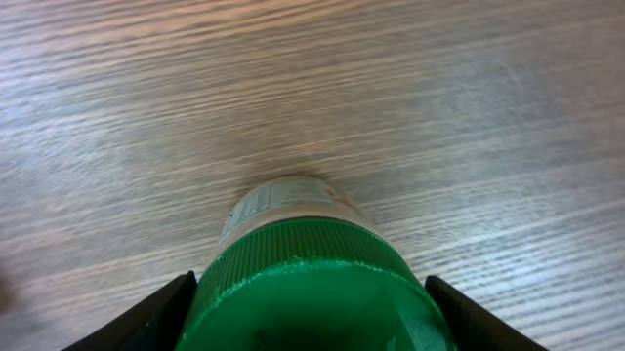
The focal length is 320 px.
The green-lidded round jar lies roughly 31 millimeters from the fingertips.
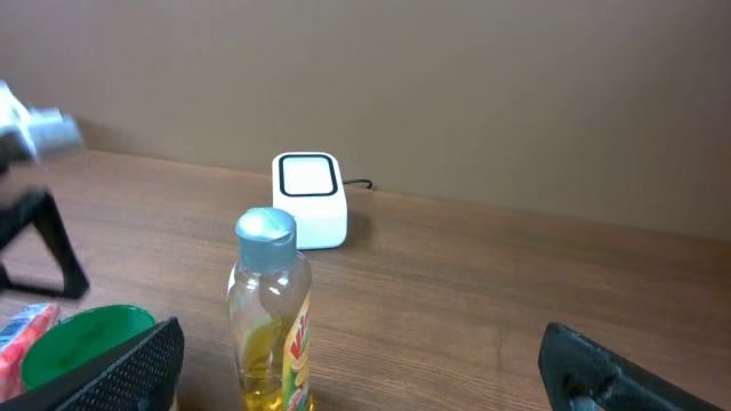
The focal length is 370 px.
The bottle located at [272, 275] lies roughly 112 millimeters from the fingertips.
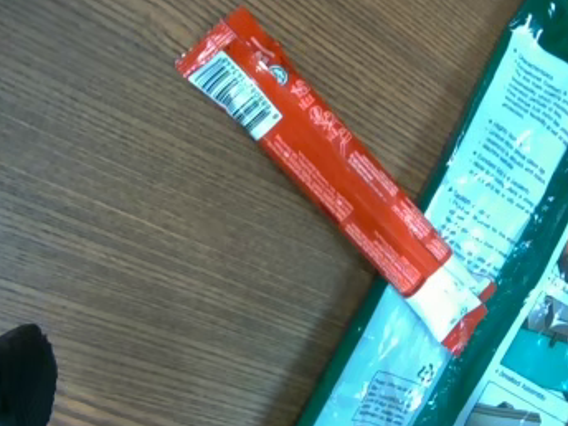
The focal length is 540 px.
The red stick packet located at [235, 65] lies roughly 125 millimeters from the fingertips.
